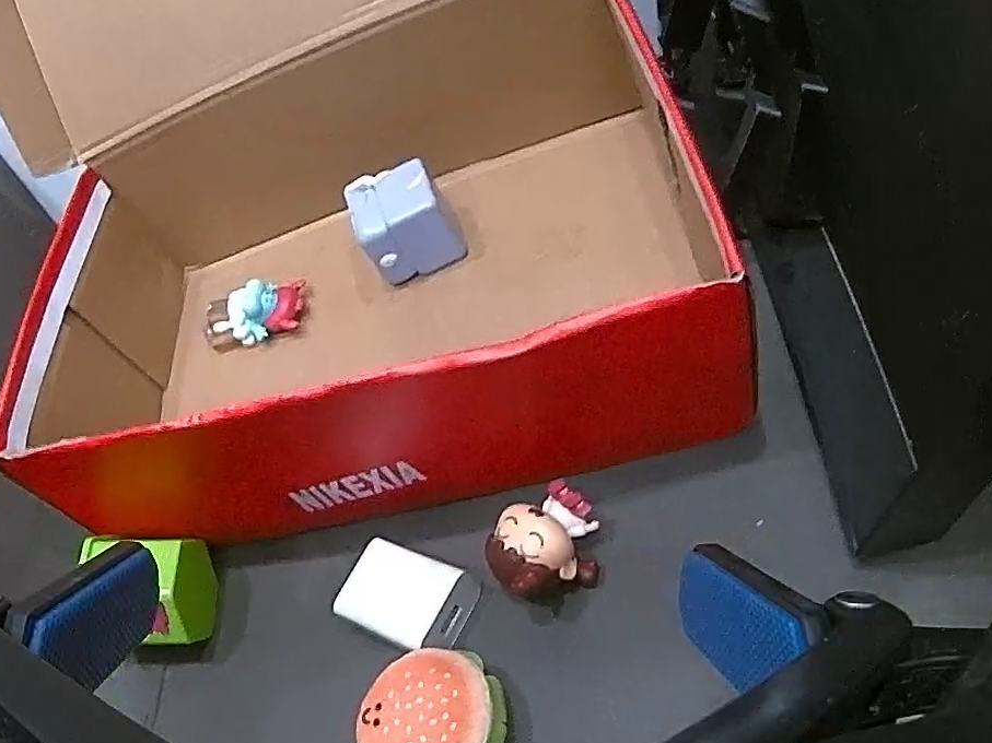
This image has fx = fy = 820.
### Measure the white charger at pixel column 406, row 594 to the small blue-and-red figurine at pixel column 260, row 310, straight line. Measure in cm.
19.8 centimetres.

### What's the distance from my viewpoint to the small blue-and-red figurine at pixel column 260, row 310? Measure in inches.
17.7 inches.

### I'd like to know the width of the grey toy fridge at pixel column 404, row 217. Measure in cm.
4.7 centimetres.

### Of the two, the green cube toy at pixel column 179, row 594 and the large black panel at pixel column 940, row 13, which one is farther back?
The green cube toy.

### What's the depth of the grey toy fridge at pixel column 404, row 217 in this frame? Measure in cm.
40.3 centimetres.

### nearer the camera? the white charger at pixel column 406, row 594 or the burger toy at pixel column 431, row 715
The burger toy.

